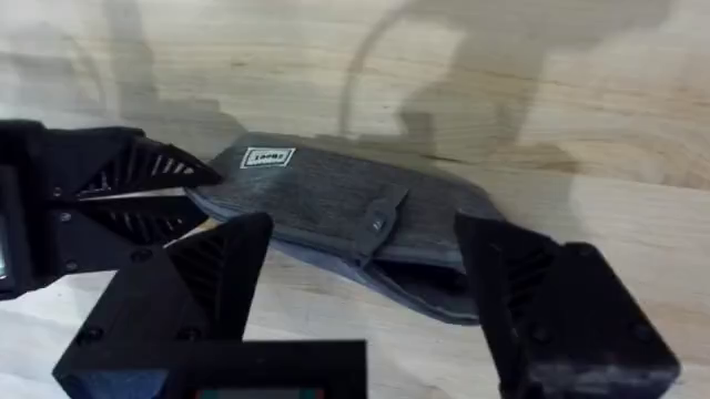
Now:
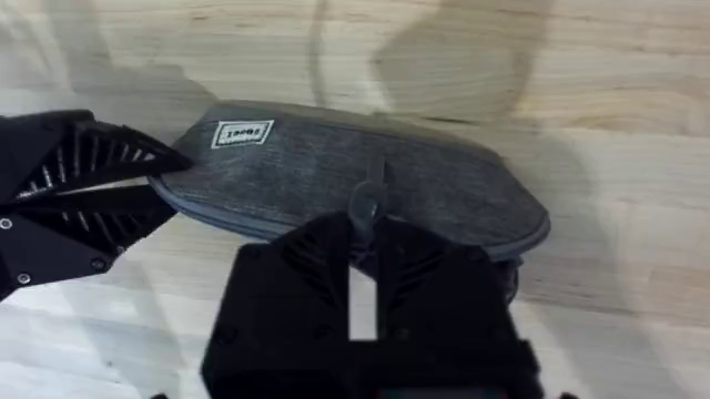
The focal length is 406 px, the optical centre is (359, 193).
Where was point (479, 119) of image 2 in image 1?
[468, 159]
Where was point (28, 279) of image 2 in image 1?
[75, 267]
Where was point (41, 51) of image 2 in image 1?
[98, 82]
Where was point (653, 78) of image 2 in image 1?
[610, 132]
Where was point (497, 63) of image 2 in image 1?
[484, 114]
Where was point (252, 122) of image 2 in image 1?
[276, 149]
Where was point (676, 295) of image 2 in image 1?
hidden
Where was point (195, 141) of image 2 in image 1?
[227, 162]
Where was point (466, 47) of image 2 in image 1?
[459, 99]
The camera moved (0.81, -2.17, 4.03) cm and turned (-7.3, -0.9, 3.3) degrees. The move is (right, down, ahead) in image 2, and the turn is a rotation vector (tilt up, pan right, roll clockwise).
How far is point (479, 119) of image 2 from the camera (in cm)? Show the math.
In image 1: (468, 159)
Lens distortion: small
Without the rotation = (468, 159) rotated by (7.3, 0.9, -3.3) degrees = (473, 99)
Shift in y = 99 - 119 = -20 px
Pixels from centre = 99 - 193 = -94 px
Depth = (focal length * move down - pixels from centre * move ahead) / shift = (406 * (-2.17) - (-94) * 4.03) / (-20) = (-881.02 - (-378.82)) / (-20) = -502.2 / (-20) = 25.1 cm
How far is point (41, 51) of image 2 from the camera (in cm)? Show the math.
In image 1: (98, 82)
Lens distortion: small
Without the rotation = (98, 82) rotated by (7.3, 0.9, -3.3) degrees = (89, 41)
Shift in x = 89 - 41 = 48 px
Pixels from centre = 89 - 359 = -270 px
Depth = (focal length * move right - pixels from centre * move ahead) / shift = (406 * 0.81 - (-270) * 4.03) / 48 = (328.86 - (-1088.1)) / 48 = 1416.96 / 48 = 29.5 cm
